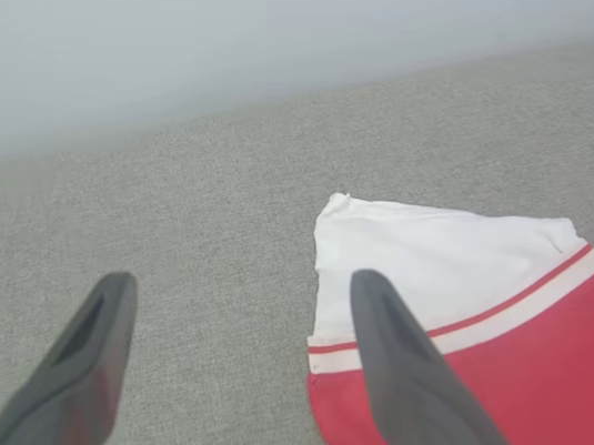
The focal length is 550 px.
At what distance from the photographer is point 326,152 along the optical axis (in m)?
0.417

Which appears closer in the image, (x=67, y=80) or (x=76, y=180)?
(x=76, y=180)

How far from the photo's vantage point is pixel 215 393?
0.281 metres

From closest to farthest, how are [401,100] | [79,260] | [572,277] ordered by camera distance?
[572,277], [79,260], [401,100]

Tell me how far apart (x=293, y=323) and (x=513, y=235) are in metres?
0.138

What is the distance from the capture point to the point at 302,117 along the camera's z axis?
0.462 metres

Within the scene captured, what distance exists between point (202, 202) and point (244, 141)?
0.261 feet

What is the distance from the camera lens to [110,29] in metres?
0.566

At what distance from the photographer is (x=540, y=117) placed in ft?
1.407

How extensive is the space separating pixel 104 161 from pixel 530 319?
0.331m

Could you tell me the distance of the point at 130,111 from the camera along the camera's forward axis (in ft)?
2.088

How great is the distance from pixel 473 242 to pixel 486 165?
8.8cm

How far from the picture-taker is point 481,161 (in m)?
0.394

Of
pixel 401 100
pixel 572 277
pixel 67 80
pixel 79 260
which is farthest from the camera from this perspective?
pixel 67 80

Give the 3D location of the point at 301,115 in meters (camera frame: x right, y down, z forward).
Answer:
(0.003, -0.089, 0.462)

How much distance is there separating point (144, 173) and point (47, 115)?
0.884ft

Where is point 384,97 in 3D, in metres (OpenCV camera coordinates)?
(0.074, -0.107, 0.475)

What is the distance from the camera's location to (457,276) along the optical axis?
0.313 meters

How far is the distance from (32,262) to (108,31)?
1.026 feet

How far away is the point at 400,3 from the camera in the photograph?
0.640 metres

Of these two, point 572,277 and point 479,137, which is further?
point 479,137

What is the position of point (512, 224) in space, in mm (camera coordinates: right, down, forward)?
(127, 1, 330)

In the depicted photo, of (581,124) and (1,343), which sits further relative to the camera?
(581,124)
